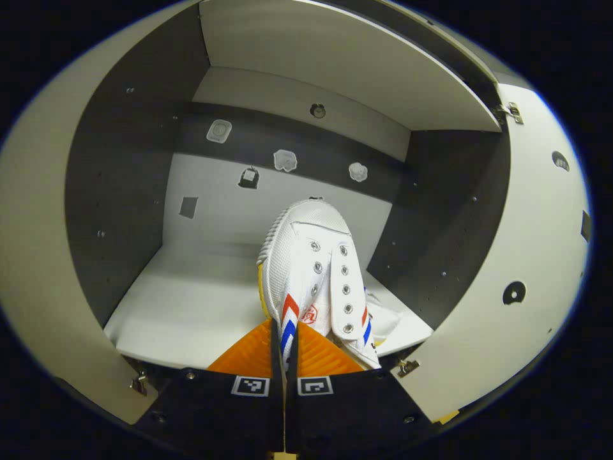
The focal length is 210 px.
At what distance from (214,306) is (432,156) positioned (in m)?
0.527

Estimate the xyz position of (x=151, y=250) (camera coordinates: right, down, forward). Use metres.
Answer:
(-0.256, 0.038, 0.267)

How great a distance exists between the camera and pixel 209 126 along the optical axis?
28.7 centimetres

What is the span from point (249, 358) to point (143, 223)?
0.826 ft

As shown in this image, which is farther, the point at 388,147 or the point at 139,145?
the point at 388,147

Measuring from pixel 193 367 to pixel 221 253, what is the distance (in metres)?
0.276

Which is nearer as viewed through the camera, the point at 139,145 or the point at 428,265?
the point at 139,145

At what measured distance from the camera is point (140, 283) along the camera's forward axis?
21.1 cm

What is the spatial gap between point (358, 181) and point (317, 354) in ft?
1.284

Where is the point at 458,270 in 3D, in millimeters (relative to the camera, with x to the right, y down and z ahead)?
(271, 79, 281)

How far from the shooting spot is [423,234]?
380mm

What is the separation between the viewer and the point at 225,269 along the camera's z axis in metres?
0.342

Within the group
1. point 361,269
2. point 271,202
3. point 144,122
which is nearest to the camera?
point 144,122

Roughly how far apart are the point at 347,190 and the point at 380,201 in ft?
0.316

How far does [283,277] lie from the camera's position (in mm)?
148

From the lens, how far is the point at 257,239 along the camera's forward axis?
396mm

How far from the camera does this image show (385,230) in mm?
484

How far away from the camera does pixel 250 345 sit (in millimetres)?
97

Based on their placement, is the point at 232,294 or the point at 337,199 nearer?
the point at 232,294

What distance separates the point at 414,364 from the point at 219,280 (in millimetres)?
411

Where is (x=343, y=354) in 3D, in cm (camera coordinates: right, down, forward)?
(2.3, 7.8, 9.3)

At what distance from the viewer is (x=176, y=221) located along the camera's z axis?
330mm

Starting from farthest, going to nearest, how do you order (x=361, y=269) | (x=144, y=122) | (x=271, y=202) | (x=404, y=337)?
(x=361, y=269)
(x=271, y=202)
(x=404, y=337)
(x=144, y=122)
